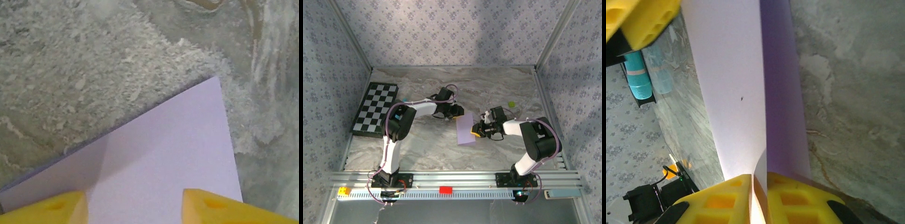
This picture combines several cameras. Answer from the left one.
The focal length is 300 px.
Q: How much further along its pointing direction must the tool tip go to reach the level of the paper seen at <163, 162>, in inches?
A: 1.1 in
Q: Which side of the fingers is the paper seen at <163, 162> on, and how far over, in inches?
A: Right by 0.5 in
